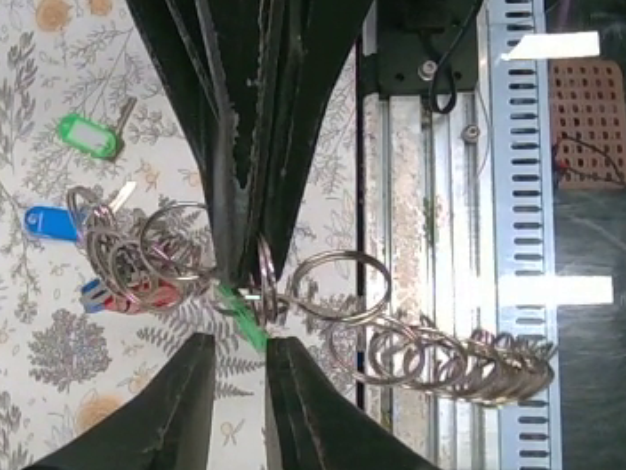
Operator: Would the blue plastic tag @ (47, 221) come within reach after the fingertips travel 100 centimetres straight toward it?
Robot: Yes.
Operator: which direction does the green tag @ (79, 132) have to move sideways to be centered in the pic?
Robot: Right.
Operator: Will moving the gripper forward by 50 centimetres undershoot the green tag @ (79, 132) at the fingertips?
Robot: No.
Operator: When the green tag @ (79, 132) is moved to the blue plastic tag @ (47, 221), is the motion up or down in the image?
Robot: Down.
